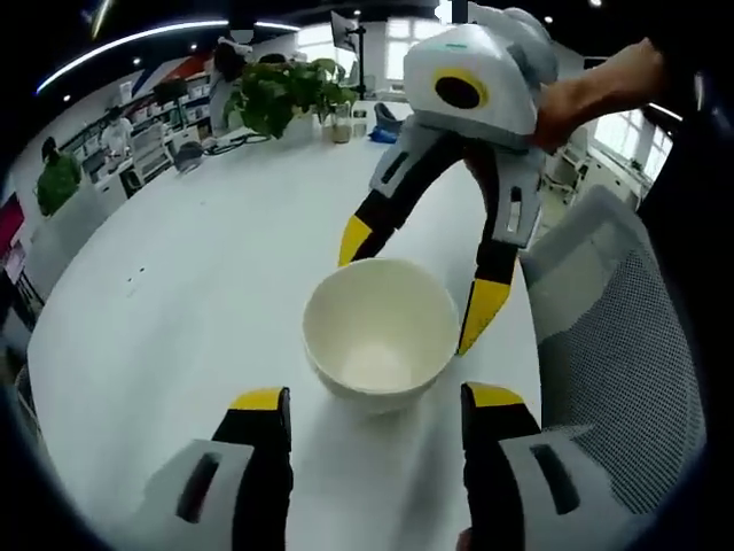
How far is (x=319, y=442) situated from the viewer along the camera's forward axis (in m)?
0.158

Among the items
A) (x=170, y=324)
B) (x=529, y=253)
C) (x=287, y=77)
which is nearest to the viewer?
(x=170, y=324)

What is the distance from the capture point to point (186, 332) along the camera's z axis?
215mm

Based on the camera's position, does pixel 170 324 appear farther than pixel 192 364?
Yes

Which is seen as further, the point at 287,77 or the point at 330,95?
the point at 330,95

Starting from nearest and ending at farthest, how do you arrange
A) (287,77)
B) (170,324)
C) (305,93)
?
(170,324) → (287,77) → (305,93)

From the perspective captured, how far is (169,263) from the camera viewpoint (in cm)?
29.2

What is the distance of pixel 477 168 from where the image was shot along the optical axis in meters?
0.151

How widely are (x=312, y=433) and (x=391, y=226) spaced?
0.173m

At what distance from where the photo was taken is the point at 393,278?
12.2cm

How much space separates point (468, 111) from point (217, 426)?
29.8cm

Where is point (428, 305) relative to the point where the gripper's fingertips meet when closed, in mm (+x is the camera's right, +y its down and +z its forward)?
(30, -35, -7)

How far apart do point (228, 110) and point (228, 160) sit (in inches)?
7.53

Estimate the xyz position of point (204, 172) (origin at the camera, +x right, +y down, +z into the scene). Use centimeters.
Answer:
(-51.0, -30.8, 56.1)

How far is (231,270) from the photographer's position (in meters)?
0.284

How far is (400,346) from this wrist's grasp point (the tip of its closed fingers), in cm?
2.1

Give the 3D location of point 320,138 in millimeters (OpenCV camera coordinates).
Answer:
(-169, -444, 693)

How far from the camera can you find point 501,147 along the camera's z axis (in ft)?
0.388

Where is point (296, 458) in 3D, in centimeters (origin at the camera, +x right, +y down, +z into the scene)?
(-6.1, 14.8, 14.6)

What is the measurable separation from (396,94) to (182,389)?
3885 mm

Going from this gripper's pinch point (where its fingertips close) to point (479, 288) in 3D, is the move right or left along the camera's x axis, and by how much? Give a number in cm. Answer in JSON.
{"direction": "right", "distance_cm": 6.4}

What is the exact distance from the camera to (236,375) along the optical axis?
19.1 cm

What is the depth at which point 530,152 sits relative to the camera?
110 mm

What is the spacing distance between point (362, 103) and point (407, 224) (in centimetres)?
150.2

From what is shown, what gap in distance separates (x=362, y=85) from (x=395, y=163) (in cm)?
220.3

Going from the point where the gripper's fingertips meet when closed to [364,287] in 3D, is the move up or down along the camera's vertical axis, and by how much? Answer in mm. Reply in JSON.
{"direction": "up", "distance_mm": 44}

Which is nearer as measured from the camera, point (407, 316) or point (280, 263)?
point (407, 316)
